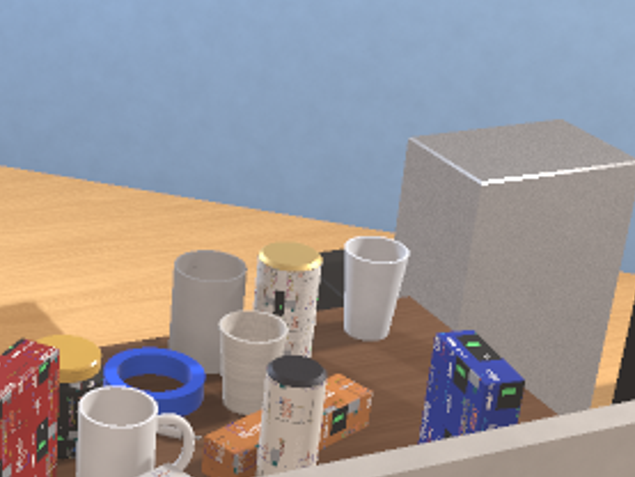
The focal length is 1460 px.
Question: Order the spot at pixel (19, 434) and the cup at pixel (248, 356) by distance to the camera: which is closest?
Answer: spot at pixel (19, 434)

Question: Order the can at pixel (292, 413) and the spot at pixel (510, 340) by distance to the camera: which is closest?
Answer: can at pixel (292, 413)

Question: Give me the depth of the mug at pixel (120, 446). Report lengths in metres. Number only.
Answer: 1.24

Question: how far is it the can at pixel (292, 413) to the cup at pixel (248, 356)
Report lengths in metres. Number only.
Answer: 0.16

